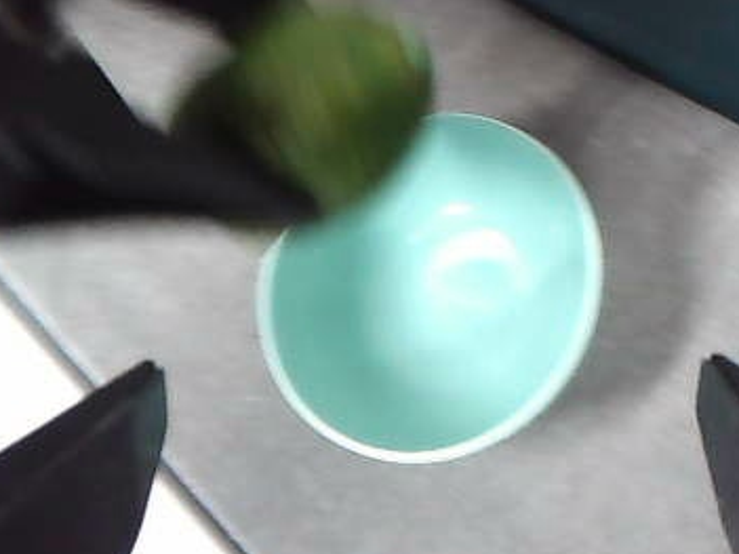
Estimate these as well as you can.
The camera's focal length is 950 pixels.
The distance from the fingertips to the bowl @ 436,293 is 25.1 cm.
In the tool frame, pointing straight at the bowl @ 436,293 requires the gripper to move down.
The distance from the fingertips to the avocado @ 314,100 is 10.9 cm.
